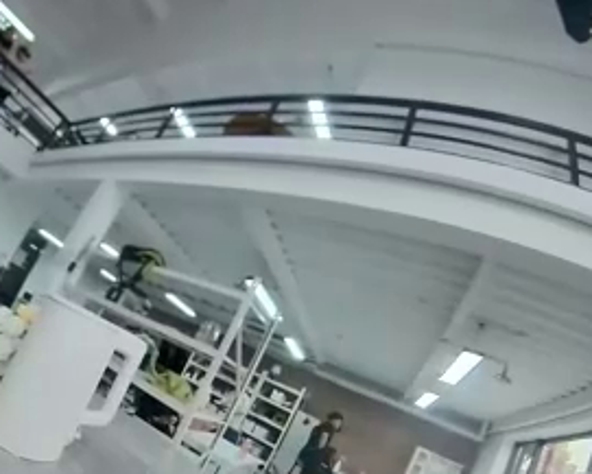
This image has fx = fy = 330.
Q1. In three-dimensional space, how far apart are the spot at x=75, y=243 and the white kettle at x=57, y=381 (m)?
A1. I get 3.15 m.

Q2. I'm trying to figure out if the spot at x=193, y=437 or the spot at x=75, y=243 is closer to the camera. Which?
A2. The spot at x=193, y=437 is closer.

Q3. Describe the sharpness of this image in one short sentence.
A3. The image is rather blurry and low in detail.

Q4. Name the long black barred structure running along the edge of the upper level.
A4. A metal railing

Q5. Find the real distance, not the image one, between the spot at x=274, y=173 and the spot at x=451, y=472. I need it in m.
A5. It's about 6.20 m.

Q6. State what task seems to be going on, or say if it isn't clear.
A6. The task isn't clear, as the camera is tilted up toward the ceiling and no object is visibly being handled.

Q7. Report the depth value at the white kettle at x=57, y=381. I need it in m.
A7. Estimated at 0.36 m.

